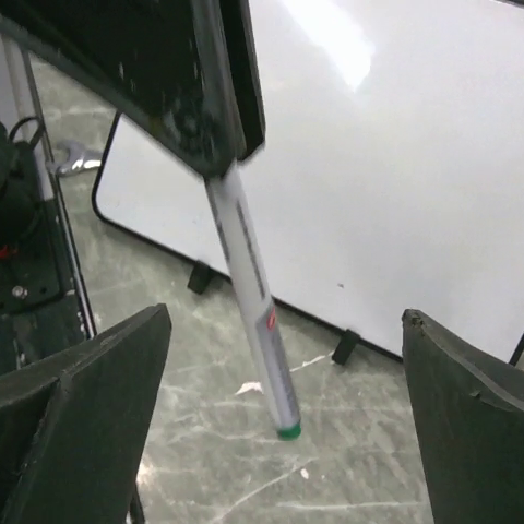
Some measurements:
Between the small green cap at (290, 431) and the whiteboard at (451, 106), which lies closer to the gripper fingers?
the small green cap
